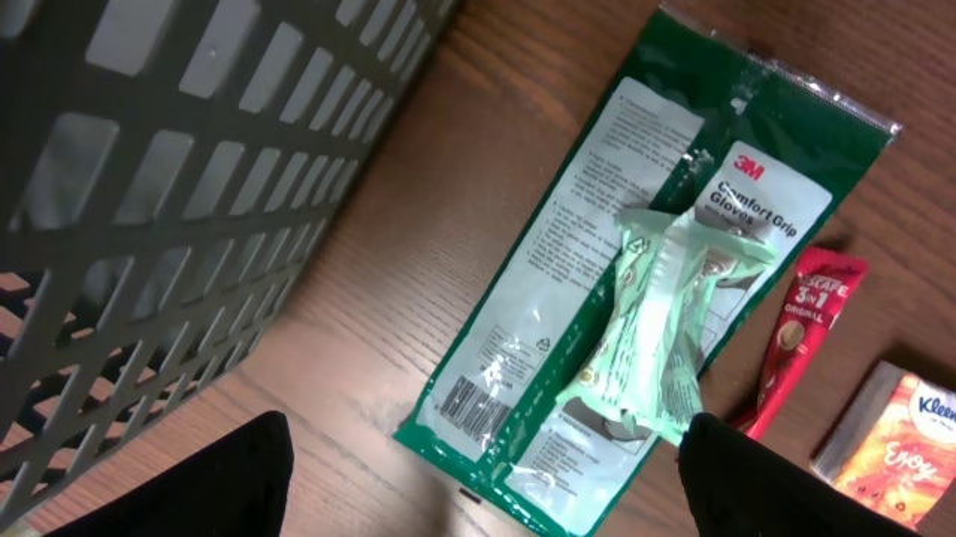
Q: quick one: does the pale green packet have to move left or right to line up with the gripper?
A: left
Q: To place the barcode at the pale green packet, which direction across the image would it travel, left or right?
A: right
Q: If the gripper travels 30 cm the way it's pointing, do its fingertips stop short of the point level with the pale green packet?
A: no
